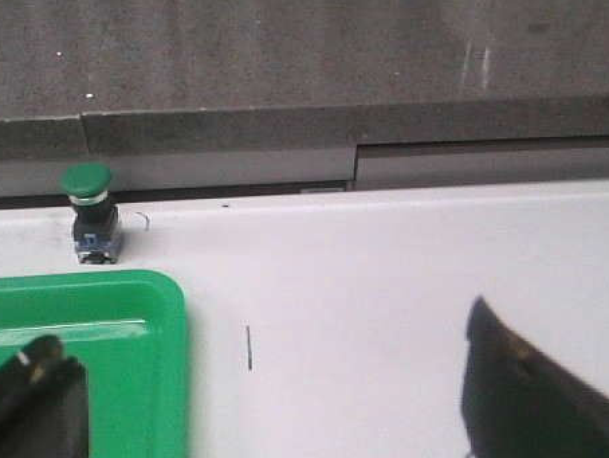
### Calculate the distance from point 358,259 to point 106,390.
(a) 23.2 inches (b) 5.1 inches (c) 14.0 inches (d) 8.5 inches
d

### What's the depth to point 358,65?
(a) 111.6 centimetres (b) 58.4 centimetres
b

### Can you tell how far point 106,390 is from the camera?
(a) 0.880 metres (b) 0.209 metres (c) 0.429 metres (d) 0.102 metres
c

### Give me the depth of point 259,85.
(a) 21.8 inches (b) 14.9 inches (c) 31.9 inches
a

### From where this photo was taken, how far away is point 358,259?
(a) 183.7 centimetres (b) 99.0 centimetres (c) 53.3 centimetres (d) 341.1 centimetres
c

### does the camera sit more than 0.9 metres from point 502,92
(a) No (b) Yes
a

